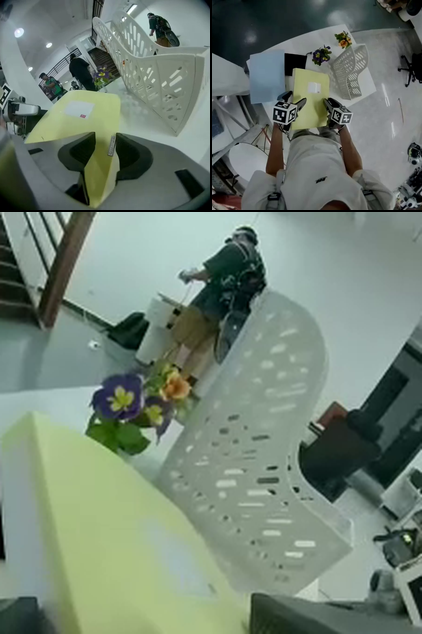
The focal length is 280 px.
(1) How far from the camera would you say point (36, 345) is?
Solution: 1.94 meters
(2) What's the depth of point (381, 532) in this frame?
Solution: 3.66 meters
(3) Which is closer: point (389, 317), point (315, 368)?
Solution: point (315, 368)
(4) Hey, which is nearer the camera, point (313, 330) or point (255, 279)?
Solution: point (313, 330)
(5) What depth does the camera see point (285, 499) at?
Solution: 0.33 meters
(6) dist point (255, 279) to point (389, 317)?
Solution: 1.45 meters
